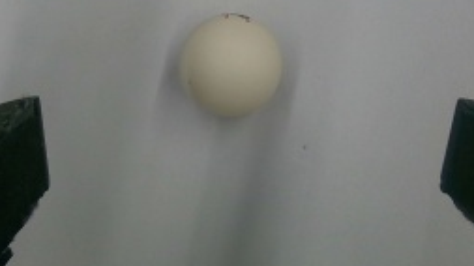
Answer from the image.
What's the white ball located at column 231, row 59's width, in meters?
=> 0.04m
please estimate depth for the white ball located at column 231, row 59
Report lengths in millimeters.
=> 146mm
